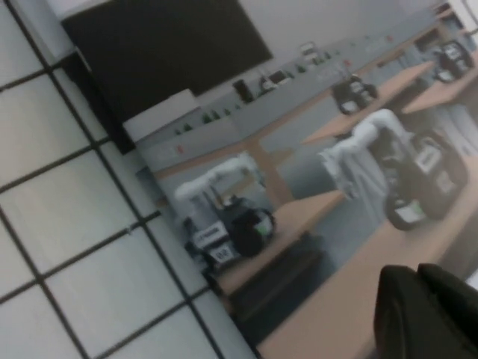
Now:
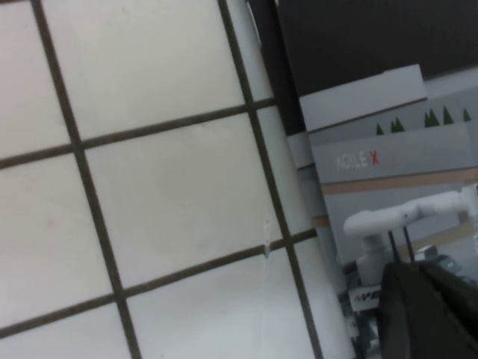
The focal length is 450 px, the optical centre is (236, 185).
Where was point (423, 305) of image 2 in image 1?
on the gripper
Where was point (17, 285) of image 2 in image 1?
out of view
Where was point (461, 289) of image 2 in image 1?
on the gripper
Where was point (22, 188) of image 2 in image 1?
out of view
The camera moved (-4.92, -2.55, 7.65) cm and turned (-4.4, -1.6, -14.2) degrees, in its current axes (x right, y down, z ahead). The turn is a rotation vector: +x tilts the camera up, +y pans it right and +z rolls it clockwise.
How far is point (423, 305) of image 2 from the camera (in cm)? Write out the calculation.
Match in image 1: it moves with the camera, so can't triangulate
Estimated depth: about 8.9 cm
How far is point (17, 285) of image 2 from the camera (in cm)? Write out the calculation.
Match in image 1: out of view, so can't triangulate
Estimated depth: about 14.6 cm
